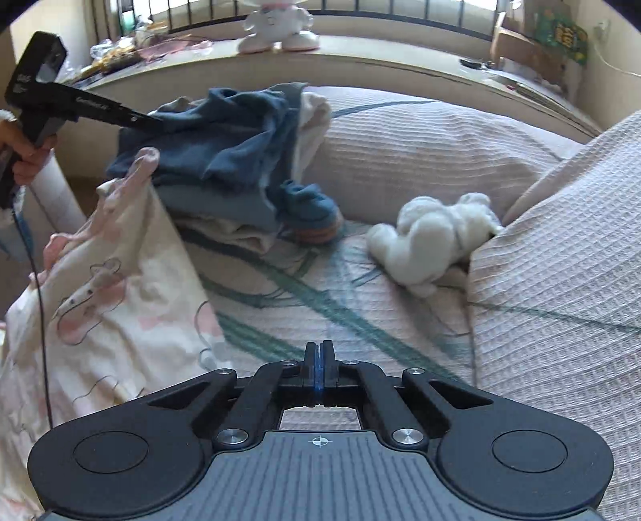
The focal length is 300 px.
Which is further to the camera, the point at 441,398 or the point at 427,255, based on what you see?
the point at 427,255

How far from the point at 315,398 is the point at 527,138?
1.491 feet

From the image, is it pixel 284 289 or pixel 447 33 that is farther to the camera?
pixel 447 33

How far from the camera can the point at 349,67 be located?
510mm

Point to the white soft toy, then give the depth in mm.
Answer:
[433, 237], 224 mm

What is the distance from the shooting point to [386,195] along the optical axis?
0.339 metres

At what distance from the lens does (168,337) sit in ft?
0.694

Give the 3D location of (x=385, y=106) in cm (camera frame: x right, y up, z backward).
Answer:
(9.6, 25.6, -38.9)

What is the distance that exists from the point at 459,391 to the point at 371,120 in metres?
0.381

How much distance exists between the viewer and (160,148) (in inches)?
12.36

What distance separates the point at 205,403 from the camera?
2.66 inches

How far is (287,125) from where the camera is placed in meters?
0.275

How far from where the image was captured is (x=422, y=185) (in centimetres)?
32.6

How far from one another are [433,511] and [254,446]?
0.038 m

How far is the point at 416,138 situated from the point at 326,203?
6.66 inches

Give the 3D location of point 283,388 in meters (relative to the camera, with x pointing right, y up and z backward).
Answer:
(-0.012, -0.034, -0.087)

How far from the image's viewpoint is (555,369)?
139 millimetres

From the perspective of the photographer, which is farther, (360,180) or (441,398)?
(360,180)
